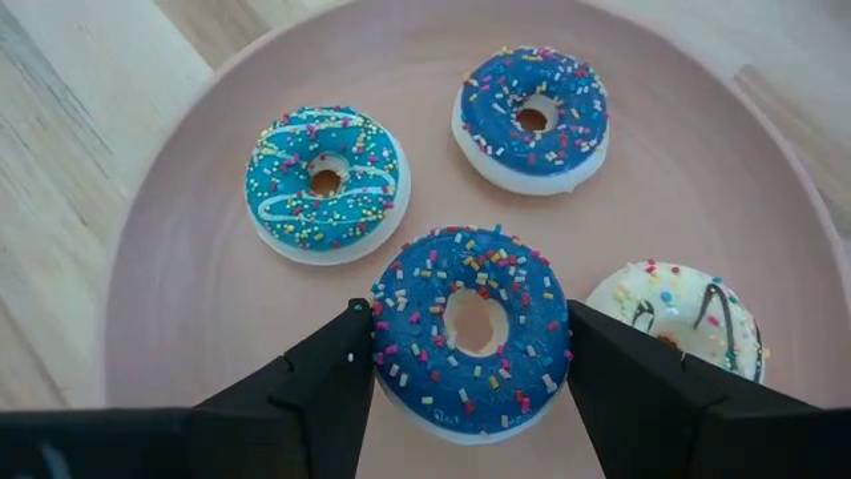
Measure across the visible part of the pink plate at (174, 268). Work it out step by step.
Real size ≈ 18.0 cm
Opposite edges: (133, 202), (821, 202)
Apparent size = 821 - 133 = 688 px
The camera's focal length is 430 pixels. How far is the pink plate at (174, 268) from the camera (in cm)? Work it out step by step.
Distance = focal length * real size / apparent size = 430 * 18.0 / 688 = 11.2 cm
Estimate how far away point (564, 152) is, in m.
0.119
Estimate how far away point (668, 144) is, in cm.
13.0
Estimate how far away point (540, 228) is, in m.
0.130
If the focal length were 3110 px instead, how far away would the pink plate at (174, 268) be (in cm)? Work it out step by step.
Distance = focal length * real size / apparent size = 3110 * 18.0 / 688 = 81.4 cm
